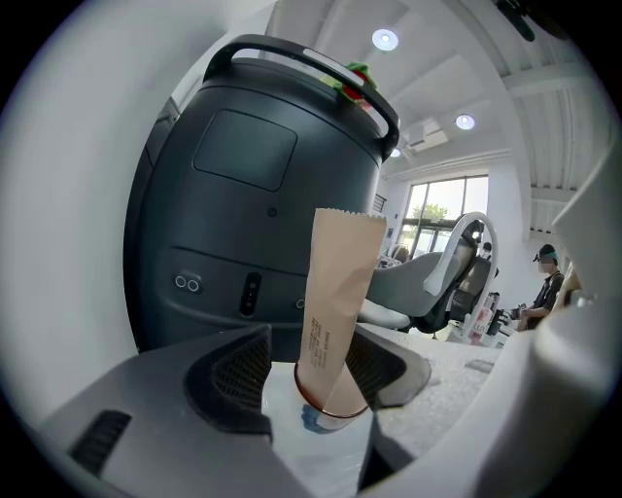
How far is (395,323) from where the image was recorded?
59.7 cm

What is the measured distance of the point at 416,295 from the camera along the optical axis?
0.481 metres

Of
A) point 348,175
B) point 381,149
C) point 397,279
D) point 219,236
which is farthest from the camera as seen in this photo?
point 397,279

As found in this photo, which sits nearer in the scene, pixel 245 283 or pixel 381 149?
pixel 245 283

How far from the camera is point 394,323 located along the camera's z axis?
1.958 ft

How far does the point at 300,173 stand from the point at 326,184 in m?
0.054

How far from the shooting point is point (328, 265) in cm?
8.0

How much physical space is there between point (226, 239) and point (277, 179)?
133 millimetres

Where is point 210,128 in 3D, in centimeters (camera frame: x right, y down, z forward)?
(-16.9, -20.6, 17.8)

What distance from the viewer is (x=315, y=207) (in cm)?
26.9

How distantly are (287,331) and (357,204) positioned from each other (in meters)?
0.324

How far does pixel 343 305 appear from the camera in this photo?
0.247ft

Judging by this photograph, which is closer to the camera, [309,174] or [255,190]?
[255,190]

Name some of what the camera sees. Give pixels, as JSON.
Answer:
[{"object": "cup", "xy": [330, 408]}]

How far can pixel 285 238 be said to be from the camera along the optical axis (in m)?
0.261

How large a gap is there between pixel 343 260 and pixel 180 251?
0.272 meters

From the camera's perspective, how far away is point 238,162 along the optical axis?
207 mm

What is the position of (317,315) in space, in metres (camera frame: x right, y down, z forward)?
(0.005, 0.042, 0.089)
